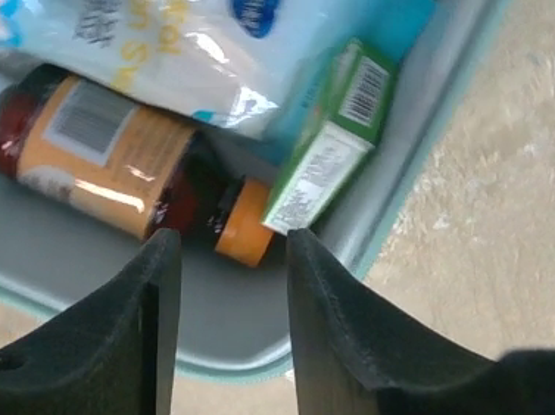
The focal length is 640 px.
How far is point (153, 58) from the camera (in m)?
0.198
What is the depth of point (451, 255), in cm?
25.1
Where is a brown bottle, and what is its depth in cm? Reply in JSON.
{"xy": [96, 149], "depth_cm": 20.8}
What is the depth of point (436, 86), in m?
0.146
